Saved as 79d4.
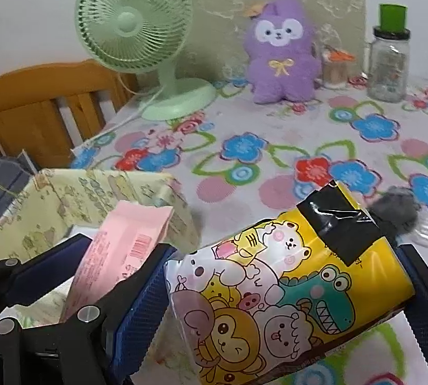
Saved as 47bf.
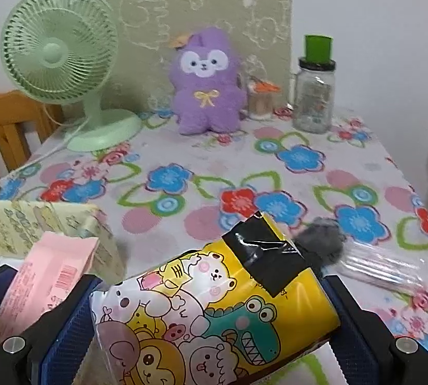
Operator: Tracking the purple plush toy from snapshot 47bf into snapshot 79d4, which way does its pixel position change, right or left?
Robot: right
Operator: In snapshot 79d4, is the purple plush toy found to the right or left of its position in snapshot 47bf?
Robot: right
